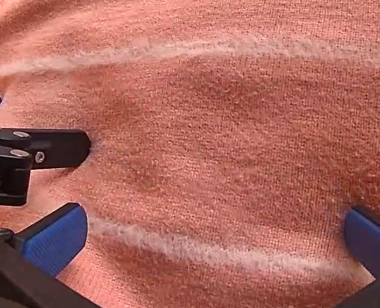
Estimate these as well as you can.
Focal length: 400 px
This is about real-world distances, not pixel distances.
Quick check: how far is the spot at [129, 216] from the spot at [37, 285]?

It's about 9.9 centimetres.

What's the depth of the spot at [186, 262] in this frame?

It's 15.2 centimetres away.

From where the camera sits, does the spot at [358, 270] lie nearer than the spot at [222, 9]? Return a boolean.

True

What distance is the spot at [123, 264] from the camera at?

Somewhere near 16.2 centimetres.

